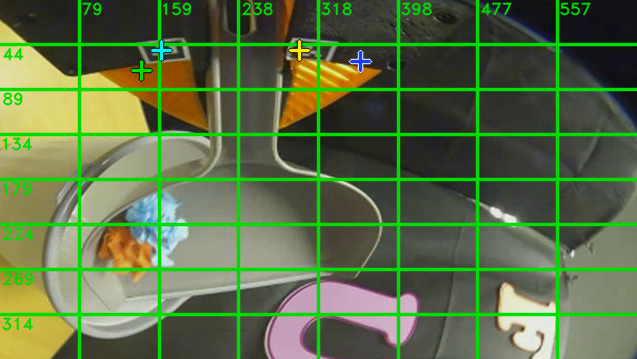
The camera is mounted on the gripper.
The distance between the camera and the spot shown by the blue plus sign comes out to 9 cm.
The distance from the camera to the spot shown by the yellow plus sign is 8 cm.
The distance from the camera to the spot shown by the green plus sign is 8 cm.
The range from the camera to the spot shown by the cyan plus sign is 7 cm.
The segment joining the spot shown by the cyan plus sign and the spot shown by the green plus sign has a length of 2 cm.
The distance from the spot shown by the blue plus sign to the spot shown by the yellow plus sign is 2 cm.
